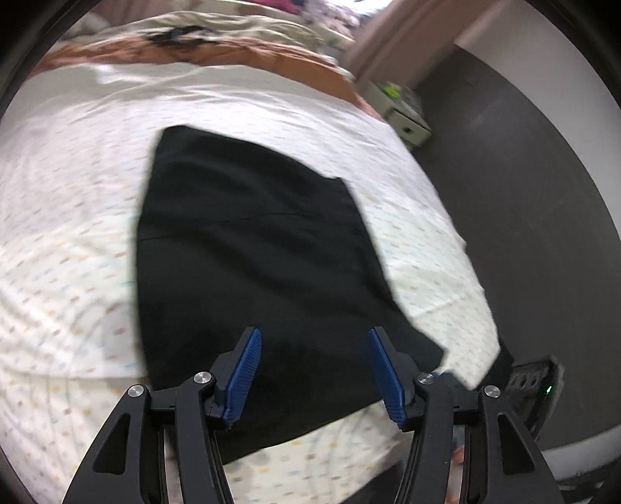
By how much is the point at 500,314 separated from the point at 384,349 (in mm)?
1489

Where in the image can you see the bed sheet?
[70,217]

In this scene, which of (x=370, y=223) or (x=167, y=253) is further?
(x=370, y=223)

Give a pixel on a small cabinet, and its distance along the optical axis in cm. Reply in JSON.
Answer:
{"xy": [403, 119], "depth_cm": 117.2}

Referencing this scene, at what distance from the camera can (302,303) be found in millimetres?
255

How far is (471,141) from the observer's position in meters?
1.094

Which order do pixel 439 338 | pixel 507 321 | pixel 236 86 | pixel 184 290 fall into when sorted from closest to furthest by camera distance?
pixel 184 290
pixel 439 338
pixel 236 86
pixel 507 321

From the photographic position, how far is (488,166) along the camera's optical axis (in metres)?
1.041

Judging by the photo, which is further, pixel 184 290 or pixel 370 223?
pixel 370 223

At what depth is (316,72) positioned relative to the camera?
532 millimetres

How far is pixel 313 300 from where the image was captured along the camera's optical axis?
0.860 feet

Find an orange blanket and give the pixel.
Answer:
(128, 54)

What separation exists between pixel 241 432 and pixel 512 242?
4.872 feet

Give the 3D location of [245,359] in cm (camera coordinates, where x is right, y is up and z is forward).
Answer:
(-2.9, -3.8, 9.5)

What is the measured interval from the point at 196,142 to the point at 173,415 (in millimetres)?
353

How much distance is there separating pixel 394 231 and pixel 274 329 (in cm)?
30.4

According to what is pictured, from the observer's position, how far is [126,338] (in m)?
0.167

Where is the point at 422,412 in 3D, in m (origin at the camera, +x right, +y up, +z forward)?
(0.036, -0.048, 0.063)

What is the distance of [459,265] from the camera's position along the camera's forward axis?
50.6cm

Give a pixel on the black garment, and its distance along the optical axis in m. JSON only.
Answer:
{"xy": [252, 248], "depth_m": 0.262}

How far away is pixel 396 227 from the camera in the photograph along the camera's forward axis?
1.413 feet
